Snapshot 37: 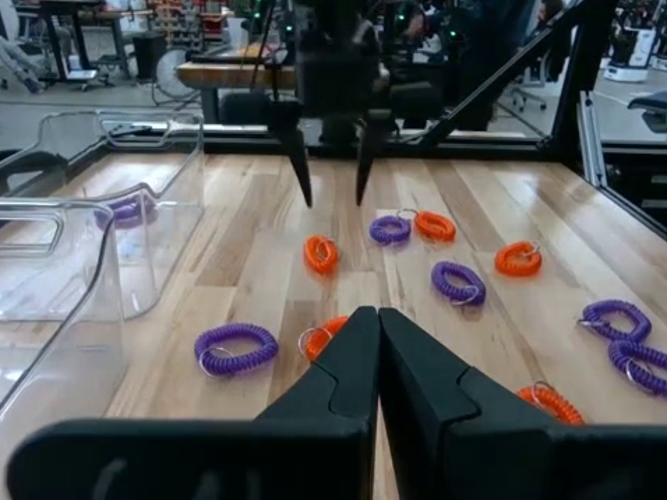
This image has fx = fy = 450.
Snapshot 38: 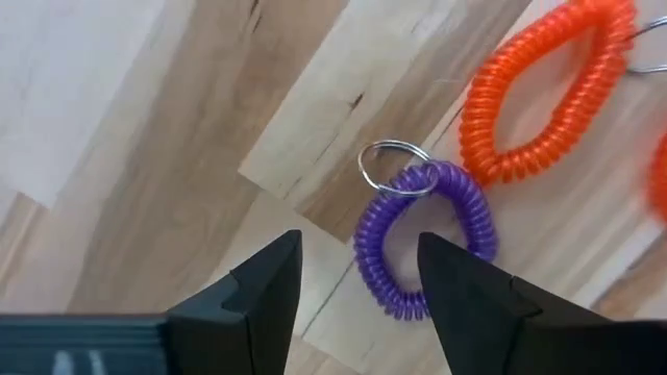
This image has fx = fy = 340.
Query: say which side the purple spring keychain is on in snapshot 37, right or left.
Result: right
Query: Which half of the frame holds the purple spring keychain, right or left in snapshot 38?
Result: right
